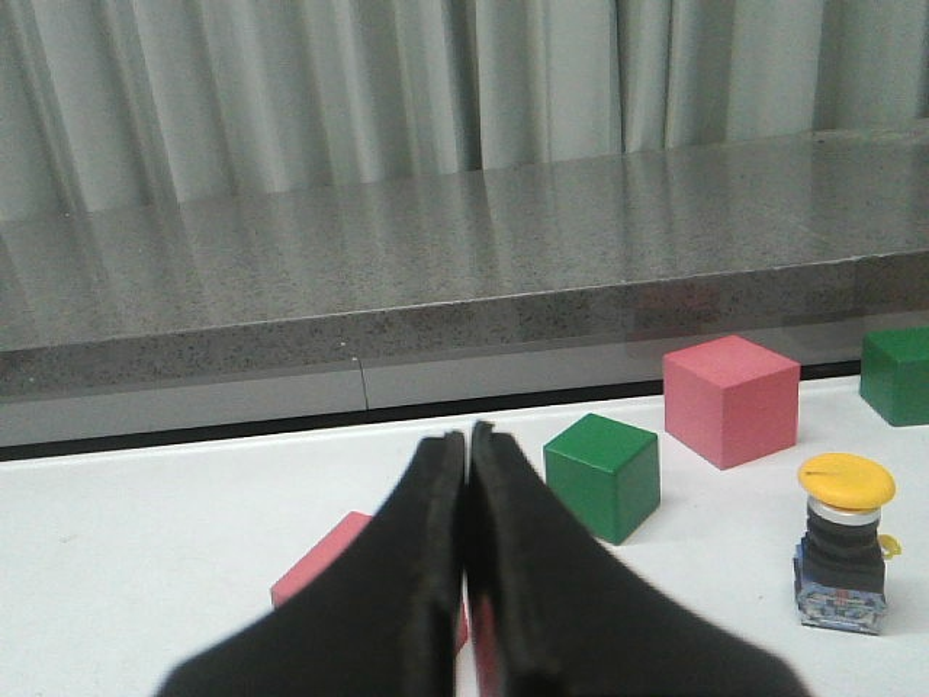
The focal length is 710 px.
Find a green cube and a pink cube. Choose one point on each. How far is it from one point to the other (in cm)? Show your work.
Green cube: pixel (601, 461), depth ≈ 39.8 cm
Pink cube: pixel (730, 388), depth ≈ 43.7 cm
Gap across the image ≈ 9.4 cm
Depth gap = 43.7 − 39.8 = 3.9 cm
Total distance = √(gap across the image² + depth gap²) = √(9.4² + 3.9²) = 10.2 cm
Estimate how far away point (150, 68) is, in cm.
104.5
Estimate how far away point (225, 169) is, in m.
1.14
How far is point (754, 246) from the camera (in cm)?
57.0
